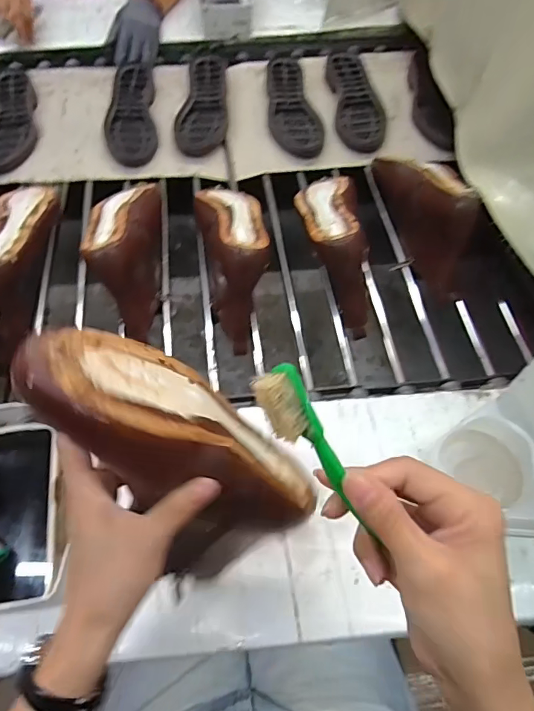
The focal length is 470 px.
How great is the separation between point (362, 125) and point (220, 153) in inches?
10.34

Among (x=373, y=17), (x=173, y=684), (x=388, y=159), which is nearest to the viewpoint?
(x=173, y=684)

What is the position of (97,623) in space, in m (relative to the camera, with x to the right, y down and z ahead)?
(-0.101, 0.160, 0.283)

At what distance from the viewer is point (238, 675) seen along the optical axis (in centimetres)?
49.3

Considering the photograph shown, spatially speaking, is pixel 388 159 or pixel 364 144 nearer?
pixel 388 159

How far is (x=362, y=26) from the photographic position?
3.307ft

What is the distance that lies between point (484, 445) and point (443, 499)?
29.1 cm

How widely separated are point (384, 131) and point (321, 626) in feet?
2.601

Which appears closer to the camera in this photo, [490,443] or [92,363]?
[92,363]

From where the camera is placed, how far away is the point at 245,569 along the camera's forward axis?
1.494ft

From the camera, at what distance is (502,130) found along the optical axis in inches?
23.98

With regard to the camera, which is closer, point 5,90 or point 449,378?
point 449,378

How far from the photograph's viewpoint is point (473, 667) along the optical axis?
212 millimetres

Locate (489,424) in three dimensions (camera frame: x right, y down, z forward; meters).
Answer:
(0.211, 0.065, 0.449)

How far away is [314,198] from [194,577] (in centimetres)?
51.3

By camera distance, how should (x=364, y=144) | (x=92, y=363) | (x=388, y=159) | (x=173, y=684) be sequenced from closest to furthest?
(x=92, y=363), (x=173, y=684), (x=388, y=159), (x=364, y=144)

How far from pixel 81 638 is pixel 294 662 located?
0.273 m

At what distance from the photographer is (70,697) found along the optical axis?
27.4 cm

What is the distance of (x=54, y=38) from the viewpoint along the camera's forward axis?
0.995 metres

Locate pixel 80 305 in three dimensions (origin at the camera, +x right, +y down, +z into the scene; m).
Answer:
(-0.259, -0.070, 0.659)

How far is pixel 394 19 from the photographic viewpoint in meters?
1.008

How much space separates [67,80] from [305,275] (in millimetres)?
625

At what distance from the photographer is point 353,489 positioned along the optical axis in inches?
9.21
